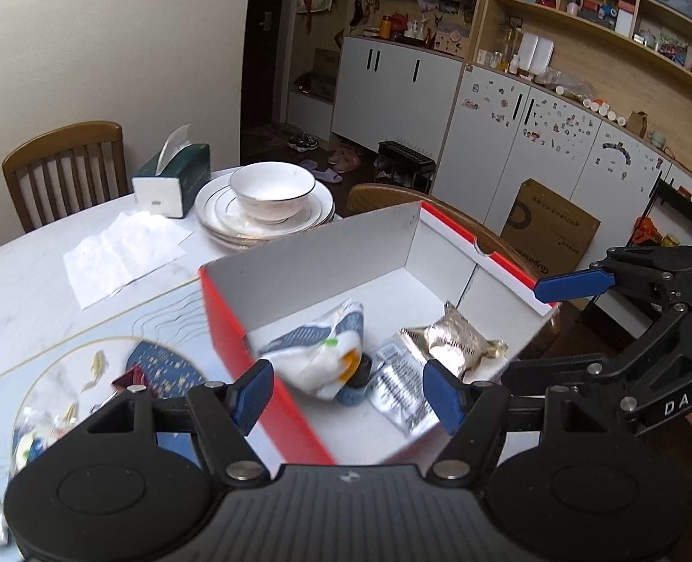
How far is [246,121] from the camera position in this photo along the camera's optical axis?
9.505ft

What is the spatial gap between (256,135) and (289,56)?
2.602 ft

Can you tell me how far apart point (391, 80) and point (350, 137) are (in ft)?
1.956

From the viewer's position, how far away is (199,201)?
46.8 cm

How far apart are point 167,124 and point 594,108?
191.1 cm

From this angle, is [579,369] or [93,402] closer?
[579,369]

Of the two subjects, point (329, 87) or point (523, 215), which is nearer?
point (523, 215)

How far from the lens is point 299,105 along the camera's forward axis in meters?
2.805

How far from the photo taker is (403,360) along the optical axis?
1.131 ft

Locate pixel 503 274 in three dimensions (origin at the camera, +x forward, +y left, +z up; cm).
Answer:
(36.0, -17.2, 0.8)

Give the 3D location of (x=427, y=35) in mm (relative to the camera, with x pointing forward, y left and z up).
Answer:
(1964, -561, 1702)

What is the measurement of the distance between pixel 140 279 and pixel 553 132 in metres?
1.833

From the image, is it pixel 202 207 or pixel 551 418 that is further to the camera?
pixel 202 207

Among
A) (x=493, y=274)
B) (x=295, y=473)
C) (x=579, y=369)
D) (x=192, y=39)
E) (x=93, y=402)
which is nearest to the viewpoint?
(x=295, y=473)

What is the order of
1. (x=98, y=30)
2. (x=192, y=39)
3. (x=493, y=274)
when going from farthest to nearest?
1. (x=192, y=39)
2. (x=98, y=30)
3. (x=493, y=274)

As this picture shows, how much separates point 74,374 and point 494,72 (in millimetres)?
2065

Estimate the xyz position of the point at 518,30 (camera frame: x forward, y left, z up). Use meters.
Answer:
(1.523, -1.027, 1.499)

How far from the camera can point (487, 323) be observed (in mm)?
399

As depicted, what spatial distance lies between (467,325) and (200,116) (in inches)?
48.86

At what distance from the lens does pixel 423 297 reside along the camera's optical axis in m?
0.456

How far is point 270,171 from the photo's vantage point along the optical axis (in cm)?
49.0

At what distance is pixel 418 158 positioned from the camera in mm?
2056

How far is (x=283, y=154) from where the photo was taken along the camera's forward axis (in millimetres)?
2593
